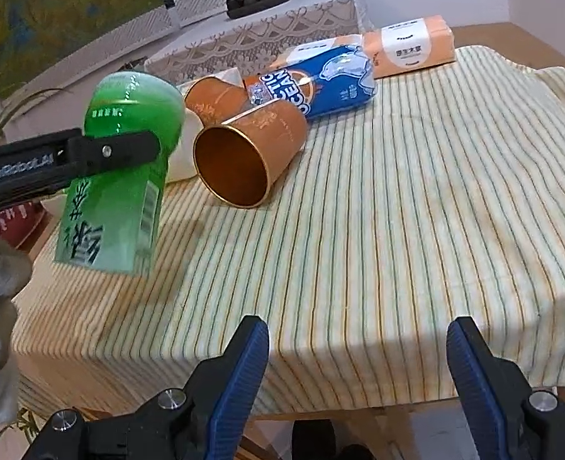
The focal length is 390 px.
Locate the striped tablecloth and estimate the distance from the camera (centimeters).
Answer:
(449,195), 24.4 centimeters

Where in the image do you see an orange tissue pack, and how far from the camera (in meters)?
(408,44), 0.397 meters

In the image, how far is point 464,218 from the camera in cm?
22.5

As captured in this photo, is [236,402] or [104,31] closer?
[236,402]

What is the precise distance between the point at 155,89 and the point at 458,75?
31.9 centimetres

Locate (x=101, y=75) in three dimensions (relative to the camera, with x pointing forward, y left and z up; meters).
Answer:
(1.909, 1.063, 0.846)

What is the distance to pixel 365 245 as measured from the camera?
0.239 metres

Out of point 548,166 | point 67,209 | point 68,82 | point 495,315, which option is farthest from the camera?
point 68,82

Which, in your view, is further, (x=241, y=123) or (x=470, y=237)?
(x=241, y=123)

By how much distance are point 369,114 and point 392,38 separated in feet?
0.400

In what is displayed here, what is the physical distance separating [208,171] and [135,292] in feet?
0.377

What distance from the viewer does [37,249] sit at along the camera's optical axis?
469mm

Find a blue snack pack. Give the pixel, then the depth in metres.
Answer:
[323, 85], 0.353 metres

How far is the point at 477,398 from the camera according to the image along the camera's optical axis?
79 mm

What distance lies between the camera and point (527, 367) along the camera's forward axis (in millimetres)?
174

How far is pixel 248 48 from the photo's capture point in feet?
3.595

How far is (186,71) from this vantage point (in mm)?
1173

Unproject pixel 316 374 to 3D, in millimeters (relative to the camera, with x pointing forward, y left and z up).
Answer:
(212, -17, -83)

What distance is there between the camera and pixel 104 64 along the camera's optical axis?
186.4 centimetres

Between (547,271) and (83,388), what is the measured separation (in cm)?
35.1

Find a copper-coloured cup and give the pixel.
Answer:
(248, 151)
